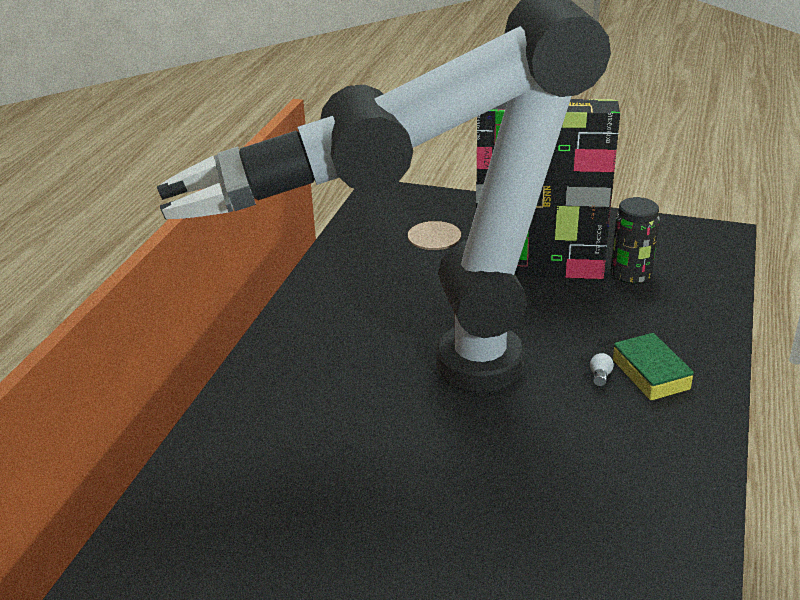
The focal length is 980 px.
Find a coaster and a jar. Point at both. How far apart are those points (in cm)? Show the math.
Coaster: at (434, 235), depth: about 163.7 cm
Jar: at (635, 240), depth: about 145.7 cm
Difference across the image: about 29.3 cm
Depth difference = 163.7 - 145.7 = 18.0 cm
Distance = sqrt(difference across the image^2 + depth difference^2) = sqrt(29.3^2 + 18.0^2) = 34.4 cm
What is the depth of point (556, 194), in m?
1.446
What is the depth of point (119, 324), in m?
1.310
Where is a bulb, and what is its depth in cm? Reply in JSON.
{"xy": [601, 368], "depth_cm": 129.5}
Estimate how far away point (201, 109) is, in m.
3.695
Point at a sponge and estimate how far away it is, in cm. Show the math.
Position in the image: (652, 366)
Edges: (626, 340), (678, 392)
Size in pixels = sqrt((678 - 626)^2 + (392 - 340)^2) = 74 px
Physical size: about 10.1 cm
Distance from the camera = focal length * physical size / size in pixels = 980 * 10.1 / 74 = 133.8 cm
